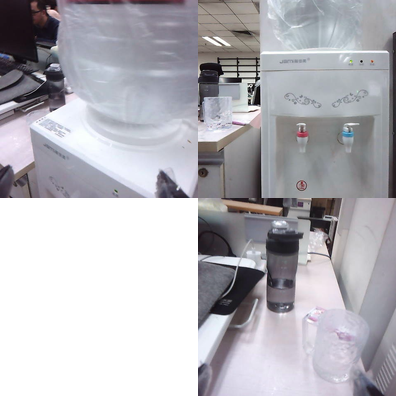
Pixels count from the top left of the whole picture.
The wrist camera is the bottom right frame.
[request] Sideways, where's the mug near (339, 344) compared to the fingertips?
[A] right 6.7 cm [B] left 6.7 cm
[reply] [A] right 6.7 cm
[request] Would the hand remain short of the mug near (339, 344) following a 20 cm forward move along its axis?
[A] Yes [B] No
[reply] [B] No
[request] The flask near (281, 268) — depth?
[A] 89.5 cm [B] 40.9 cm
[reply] [B] 40.9 cm
